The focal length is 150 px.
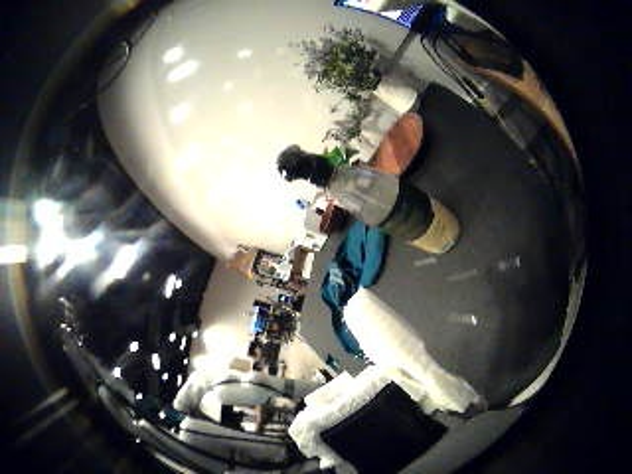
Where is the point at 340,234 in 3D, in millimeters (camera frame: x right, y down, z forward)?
(139, 2, 765)

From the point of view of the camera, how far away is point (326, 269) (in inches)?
30.70

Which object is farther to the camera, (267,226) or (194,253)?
(194,253)

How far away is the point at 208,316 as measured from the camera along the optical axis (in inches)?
179.10

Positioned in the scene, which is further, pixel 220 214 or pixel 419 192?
pixel 220 214

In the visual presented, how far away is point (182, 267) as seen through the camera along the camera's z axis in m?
3.746

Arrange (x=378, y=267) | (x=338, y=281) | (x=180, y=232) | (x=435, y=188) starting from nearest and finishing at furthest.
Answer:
(x=435, y=188) < (x=378, y=267) < (x=338, y=281) < (x=180, y=232)

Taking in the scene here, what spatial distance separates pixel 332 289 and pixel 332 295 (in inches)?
0.87

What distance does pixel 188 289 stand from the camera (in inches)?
160.92

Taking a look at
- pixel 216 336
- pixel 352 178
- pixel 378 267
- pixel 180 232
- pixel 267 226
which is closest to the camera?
pixel 352 178

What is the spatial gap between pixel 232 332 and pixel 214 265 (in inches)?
111.42

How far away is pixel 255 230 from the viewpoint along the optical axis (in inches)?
85.84

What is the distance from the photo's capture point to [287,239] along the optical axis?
223.6cm

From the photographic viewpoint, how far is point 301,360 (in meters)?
2.534

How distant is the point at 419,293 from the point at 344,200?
224 mm

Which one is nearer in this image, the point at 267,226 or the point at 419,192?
the point at 419,192

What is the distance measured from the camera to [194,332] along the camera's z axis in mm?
4119

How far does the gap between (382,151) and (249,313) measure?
6.203 metres

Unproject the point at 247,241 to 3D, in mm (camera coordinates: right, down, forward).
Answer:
(-1266, 161, 2732)

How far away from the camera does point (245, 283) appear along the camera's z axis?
214.14 inches

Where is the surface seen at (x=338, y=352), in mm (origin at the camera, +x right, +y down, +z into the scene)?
(78, 372, 385)

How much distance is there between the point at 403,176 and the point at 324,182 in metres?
0.340

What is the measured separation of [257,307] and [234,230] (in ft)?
12.161
